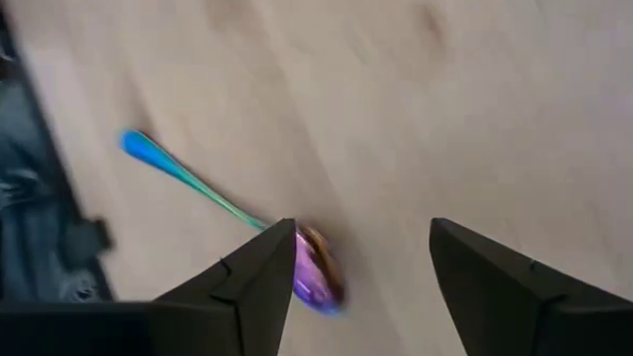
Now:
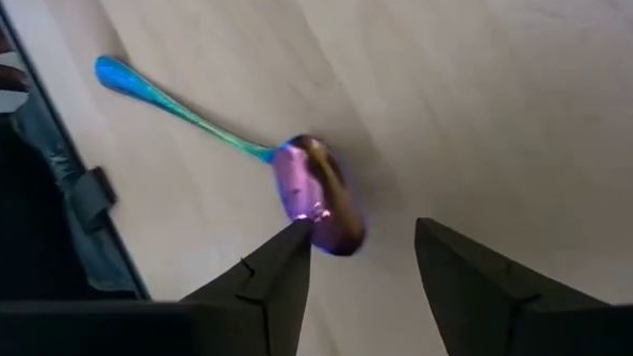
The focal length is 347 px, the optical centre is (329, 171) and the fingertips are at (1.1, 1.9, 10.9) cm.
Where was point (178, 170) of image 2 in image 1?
[185, 230]
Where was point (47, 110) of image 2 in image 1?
[42, 149]
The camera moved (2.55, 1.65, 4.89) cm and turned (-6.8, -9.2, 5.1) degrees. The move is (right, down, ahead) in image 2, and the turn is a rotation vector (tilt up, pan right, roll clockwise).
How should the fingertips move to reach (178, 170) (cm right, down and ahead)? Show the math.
Match in image 1: (185, 230)
Lens distortion: small
With the camera's turn undone = (185, 230) rotated by (6.8, 9.2, -5.1) degrees = (252, 196)
Parallax in x = 252 - 178 = 74 px
Pixels from centre = 252 - 329 = -77 px
Depth = (focal length · move right - pixels from centre · move ahead) / parallax = (347 · 2.55 - (-77) · 4.89) / 74 = (884.85 - (-376.53)) / 74 = 1261.38 / 74 = 17.0 cm
Right of the camera = (x - centre x) · depth / focal length = (178 - 329) · 17.0 / 347 = -7.4 cm
Down from the camera = (y - centre y) · depth / focal length = (170 - 171) · 17.0 / 347 = 0.0 cm
Offset = (right, down, depth) - fingertips = (-7.4, 0.0, 17.0) - (1.1, 1.9, 10.9) = (-8.5, -1.9, 6.1) cm
If I closed now, would that point be between the fingertips? no
